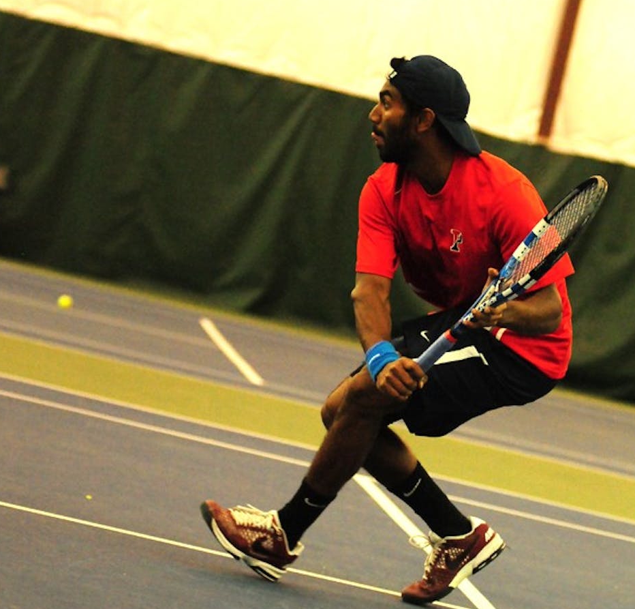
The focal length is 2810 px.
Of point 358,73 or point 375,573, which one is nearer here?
point 375,573

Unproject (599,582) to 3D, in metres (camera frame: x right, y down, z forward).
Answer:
(0.88, 0.87, 8.84)

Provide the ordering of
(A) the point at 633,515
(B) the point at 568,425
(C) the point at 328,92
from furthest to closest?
1. (C) the point at 328,92
2. (B) the point at 568,425
3. (A) the point at 633,515

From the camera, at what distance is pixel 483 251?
23.0 ft

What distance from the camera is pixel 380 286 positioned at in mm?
7036

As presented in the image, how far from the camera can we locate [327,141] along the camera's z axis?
20.9m

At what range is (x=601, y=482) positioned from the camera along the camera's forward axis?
13220 mm

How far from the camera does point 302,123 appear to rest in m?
21.0

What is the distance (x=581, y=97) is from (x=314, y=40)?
2046mm

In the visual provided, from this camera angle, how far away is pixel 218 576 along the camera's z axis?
283 inches

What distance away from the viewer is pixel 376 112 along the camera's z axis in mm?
6943

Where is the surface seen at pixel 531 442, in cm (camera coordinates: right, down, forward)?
(111, 72, 1463)

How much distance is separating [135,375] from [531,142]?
7967mm

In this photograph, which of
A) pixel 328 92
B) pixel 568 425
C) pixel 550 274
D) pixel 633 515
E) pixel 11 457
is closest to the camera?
pixel 550 274

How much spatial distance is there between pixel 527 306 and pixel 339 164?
1429 centimetres

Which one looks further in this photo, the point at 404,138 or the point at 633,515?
the point at 633,515

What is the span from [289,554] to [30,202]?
1407 centimetres

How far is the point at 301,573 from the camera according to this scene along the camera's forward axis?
7615mm

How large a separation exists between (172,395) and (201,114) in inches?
333

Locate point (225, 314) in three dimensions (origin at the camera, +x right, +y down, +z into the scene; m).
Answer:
(-0.67, 0.07, 20.50)

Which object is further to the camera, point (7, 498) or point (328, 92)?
point (328, 92)

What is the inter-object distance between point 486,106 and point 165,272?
271 centimetres

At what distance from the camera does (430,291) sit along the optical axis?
747 cm
